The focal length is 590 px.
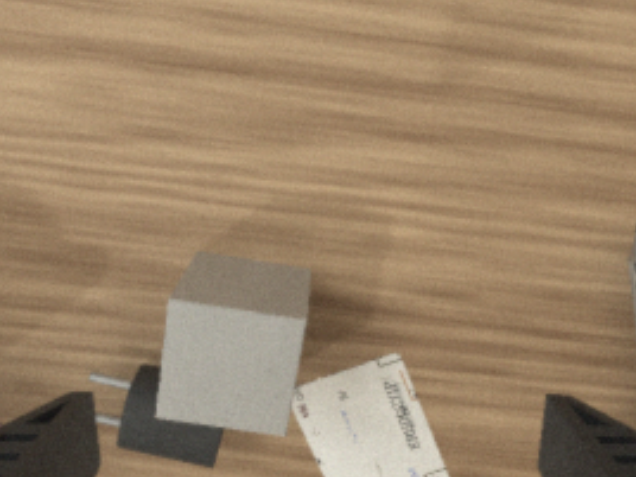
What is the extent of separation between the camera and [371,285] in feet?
0.827

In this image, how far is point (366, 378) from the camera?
266 millimetres

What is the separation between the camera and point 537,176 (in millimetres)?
235

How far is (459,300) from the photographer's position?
0.253 m

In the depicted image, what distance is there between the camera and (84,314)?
259 millimetres

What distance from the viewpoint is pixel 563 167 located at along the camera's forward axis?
9.19 inches
